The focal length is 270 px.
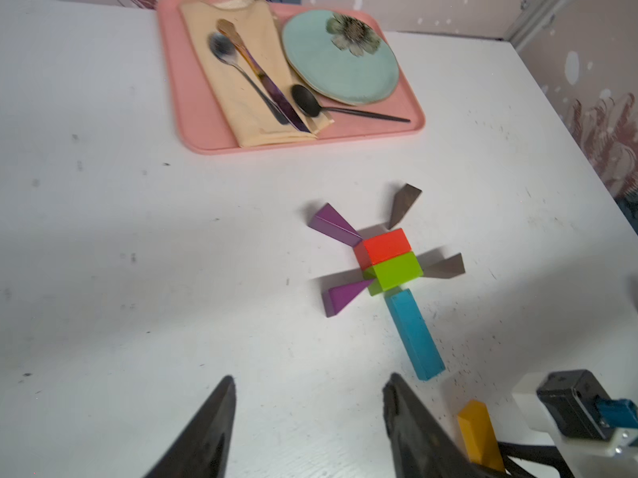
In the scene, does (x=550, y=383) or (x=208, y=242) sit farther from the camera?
(x=208, y=242)

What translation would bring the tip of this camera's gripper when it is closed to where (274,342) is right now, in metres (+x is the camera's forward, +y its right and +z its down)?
(0.182, -0.044, 0.051)

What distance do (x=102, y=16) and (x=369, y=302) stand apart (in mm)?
509

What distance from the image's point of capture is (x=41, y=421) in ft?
0.68

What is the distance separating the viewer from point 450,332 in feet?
1.13

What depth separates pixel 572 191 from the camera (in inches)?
20.41

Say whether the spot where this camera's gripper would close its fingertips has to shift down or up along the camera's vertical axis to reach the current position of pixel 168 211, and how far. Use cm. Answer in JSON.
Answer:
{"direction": "up", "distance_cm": 7.8}

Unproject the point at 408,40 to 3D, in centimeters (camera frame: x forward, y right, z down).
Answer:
(54.4, 18.1, -37.8)

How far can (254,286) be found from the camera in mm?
291

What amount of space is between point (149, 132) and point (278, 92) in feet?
0.58

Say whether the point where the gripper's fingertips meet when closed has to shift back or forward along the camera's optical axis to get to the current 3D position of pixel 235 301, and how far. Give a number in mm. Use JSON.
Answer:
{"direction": "forward", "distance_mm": 185}

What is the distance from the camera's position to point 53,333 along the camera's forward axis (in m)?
0.23

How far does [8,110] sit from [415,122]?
53.2 centimetres

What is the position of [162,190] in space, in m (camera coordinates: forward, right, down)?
(0.298, -0.178, -0.052)

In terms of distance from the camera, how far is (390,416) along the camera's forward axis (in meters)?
0.09

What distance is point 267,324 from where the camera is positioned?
282 mm

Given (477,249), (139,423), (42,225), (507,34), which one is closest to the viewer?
(139,423)

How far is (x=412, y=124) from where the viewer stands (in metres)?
0.45

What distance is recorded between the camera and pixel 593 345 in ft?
1.31

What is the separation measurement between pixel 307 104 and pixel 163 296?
294 mm

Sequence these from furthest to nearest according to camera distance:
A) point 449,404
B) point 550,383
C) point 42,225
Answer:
point 449,404 → point 42,225 → point 550,383

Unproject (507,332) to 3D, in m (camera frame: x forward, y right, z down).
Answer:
(0.366, 0.247, 0.115)

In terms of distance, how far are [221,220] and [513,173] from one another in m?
0.50

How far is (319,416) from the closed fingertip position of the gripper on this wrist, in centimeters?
20.6

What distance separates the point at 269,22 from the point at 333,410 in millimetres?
503

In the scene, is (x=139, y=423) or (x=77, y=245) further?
(x=77, y=245)
